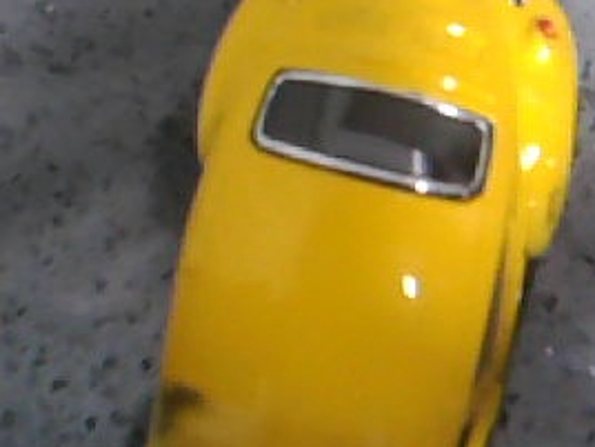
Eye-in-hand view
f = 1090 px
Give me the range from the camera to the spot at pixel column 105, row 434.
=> roughly 6.9 inches
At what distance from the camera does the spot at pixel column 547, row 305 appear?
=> roughly 6.1 inches
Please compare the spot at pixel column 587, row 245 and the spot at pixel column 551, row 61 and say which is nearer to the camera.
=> the spot at pixel column 551, row 61
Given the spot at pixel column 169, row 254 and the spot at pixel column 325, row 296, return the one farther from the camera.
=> the spot at pixel column 169, row 254
